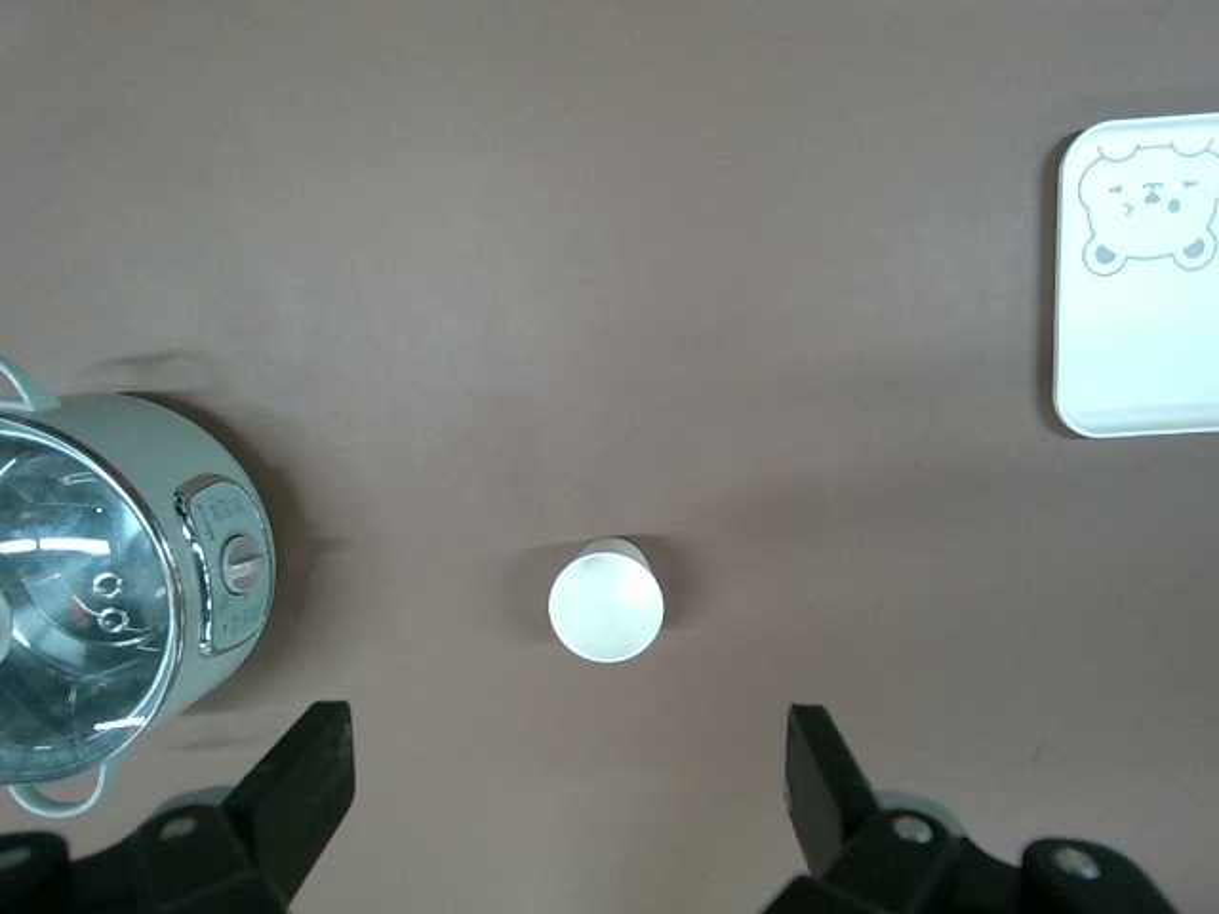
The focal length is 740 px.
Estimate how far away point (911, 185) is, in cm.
52.7
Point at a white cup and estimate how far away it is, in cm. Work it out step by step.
Pixel: (606, 600)
Opposite edges: (566, 646), (648, 564)
Apparent span = √((648 − 566)² + (646 − 564)²) = 116 px
Actual span ≈ 7.9 cm
Depth = focal length × actual span / apparent span = 740 × 7.9 / 116 = 50.4 cm
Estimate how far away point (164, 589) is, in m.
0.445
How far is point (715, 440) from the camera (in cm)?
56.0
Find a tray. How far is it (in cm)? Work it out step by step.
Pixel: (1136, 324)
Opposite edges: (1136, 120), (1136, 435)
Apparent span = 435 − 120 = 315 px
Actual span ≈ 22.1 cm
Depth = focal length × actual span / apparent span = 740 × 22.1 / 315 = 51.9 cm
